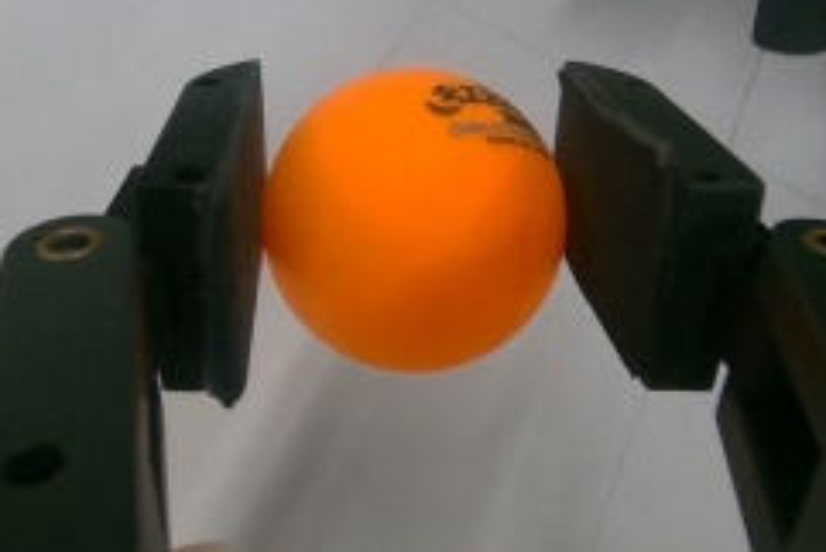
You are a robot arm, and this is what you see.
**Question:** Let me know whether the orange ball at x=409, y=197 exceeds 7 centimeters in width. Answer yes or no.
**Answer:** no

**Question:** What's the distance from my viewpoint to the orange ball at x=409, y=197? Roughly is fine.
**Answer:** ~8 centimeters

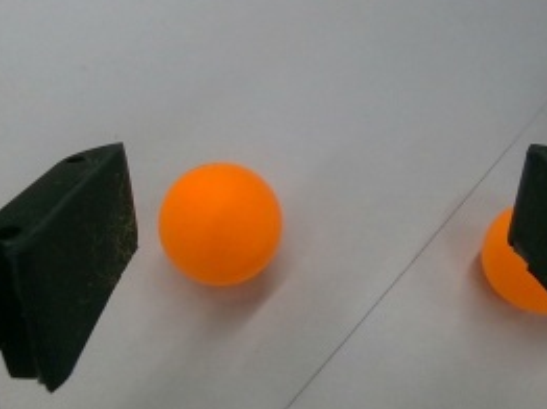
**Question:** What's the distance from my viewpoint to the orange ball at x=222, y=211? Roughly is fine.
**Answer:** ~13 centimeters

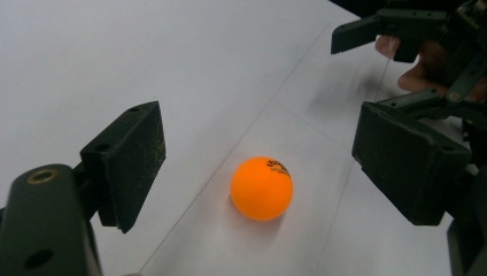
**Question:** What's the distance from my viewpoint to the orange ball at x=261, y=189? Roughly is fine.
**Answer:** ~14 centimeters

